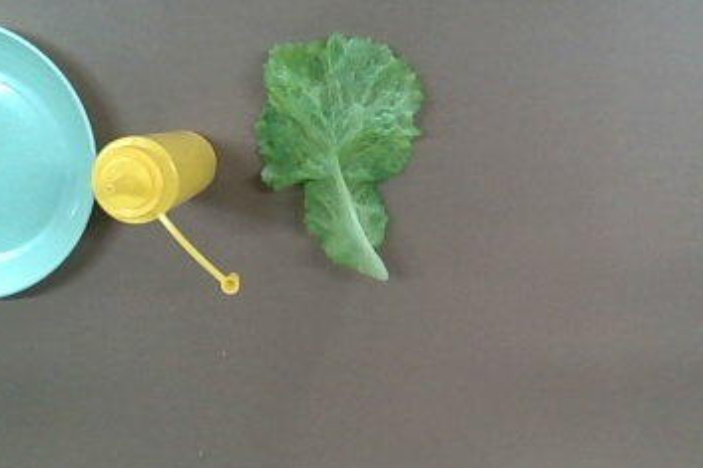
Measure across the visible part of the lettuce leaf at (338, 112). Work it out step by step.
Real span ≈ 14.1 cm
Endpoints: (311, 233), (357, 35)
Apparent span = √((357 - 311)² + (233 - 35)²) = 203 px
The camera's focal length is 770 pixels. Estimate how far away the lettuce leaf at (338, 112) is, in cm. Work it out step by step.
Distance from the camera = focal length × real span / apparent span = 770 × 14.1 / 203 = 53.5 cm
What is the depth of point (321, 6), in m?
0.538
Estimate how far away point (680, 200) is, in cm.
55.5
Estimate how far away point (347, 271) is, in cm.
56.9
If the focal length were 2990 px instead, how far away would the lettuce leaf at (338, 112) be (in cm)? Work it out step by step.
Distance from the camera = focal length × real span / apparent span = 2990 × 14.1 / 203 = 207.7 cm
